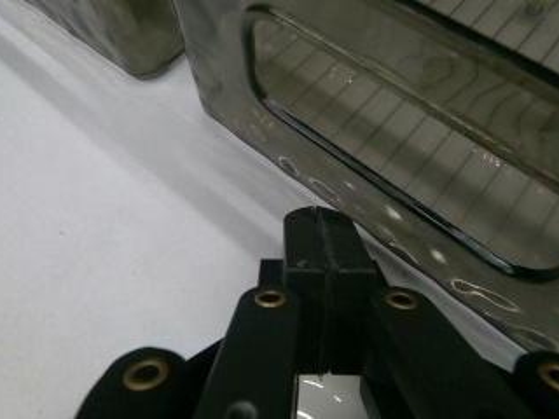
Of point (145,49) and point (329,360), the lower depth value goes to point (329,360).
Measured point to point, point (147,119) and point (449,107) are 11.3 centimetres apart.
The camera sees point (448,192) at a depth of 12.7 centimetres.
Going straight from point (448,192) to point (161,316) covers 10.0 centimetres.
The camera depth at point (449,107) is 6.5 centimetres.
